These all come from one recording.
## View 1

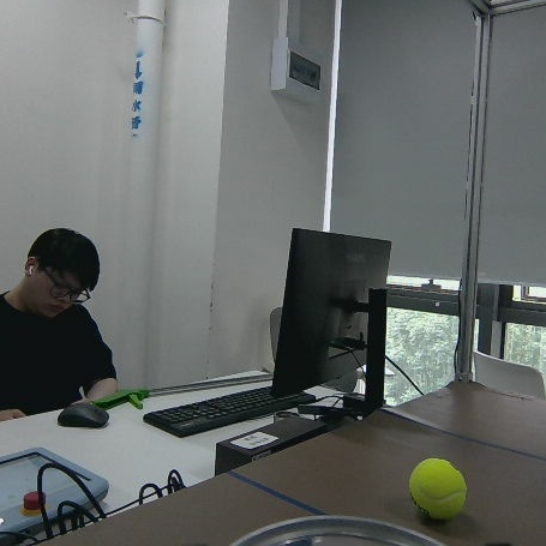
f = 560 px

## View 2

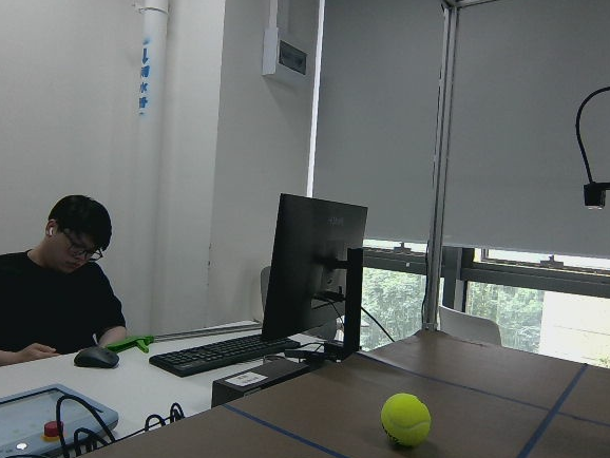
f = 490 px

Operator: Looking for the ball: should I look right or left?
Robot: Right.
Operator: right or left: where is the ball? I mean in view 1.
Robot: Right.
